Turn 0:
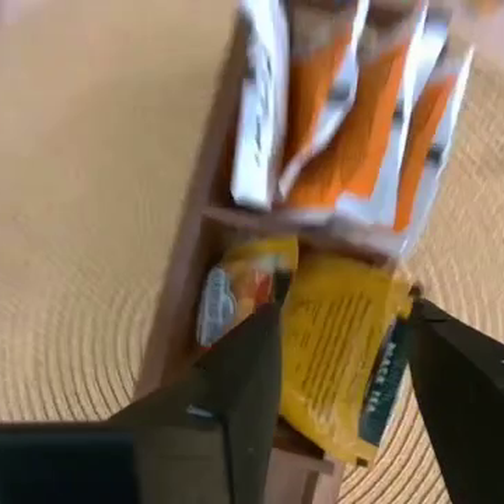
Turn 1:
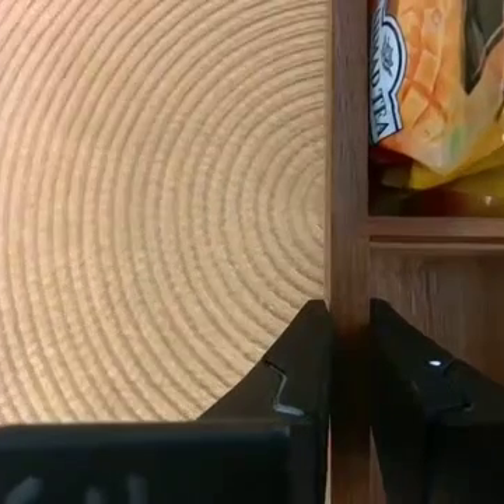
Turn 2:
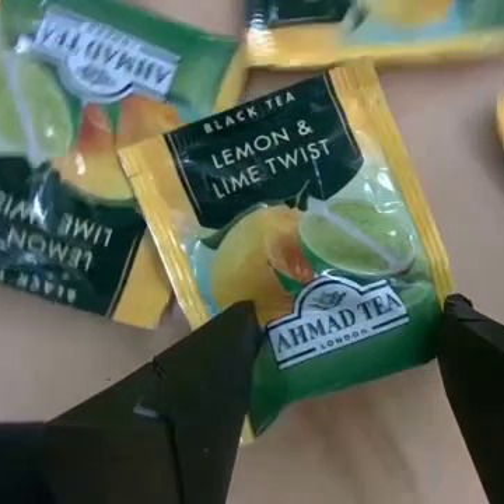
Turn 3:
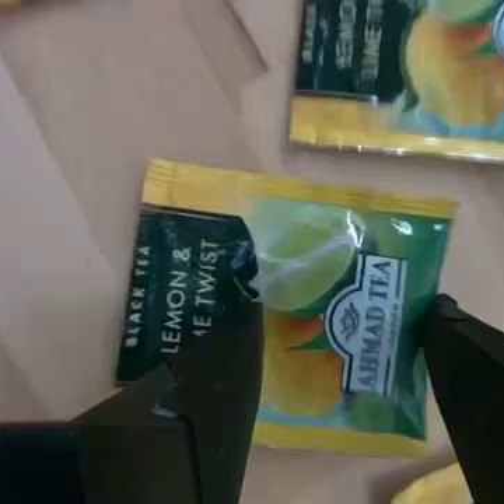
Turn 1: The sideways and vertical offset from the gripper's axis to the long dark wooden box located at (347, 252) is 0.002 m to the left and 0.021 m up.
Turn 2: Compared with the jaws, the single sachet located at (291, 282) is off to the left.
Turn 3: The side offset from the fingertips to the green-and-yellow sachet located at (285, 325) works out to 0.016 m to the left.
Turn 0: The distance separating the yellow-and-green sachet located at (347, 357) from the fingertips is 0.045 m.
